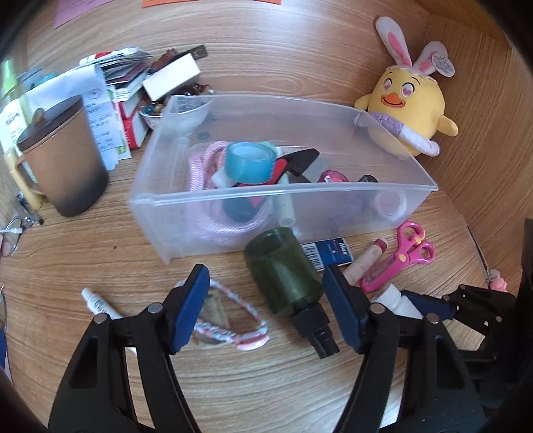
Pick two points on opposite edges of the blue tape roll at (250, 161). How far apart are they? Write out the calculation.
True size ≈ 3.6 cm
Opposite edges: (225, 163), (274, 163)
Size in pixels = 274 - 225 = 49 px
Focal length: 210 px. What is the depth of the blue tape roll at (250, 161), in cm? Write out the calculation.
Depth = focal length · true size / size in pixels = 210 · 3.6 / 49 = 15.4 cm
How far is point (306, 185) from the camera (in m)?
0.12
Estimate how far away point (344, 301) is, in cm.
8.2
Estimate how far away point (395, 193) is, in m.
0.14
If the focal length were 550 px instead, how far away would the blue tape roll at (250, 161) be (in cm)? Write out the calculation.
Depth = focal length · true size / size in pixels = 550 · 3.6 / 49 = 40.4 cm
